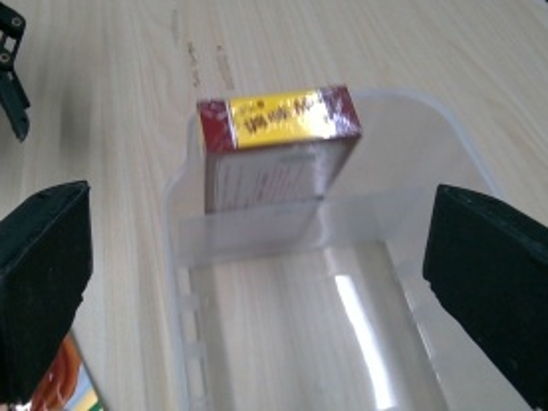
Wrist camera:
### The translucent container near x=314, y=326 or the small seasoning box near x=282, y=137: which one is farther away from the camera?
The translucent container.

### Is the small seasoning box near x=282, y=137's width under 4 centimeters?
No.

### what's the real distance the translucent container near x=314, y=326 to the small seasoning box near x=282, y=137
5.2 inches.

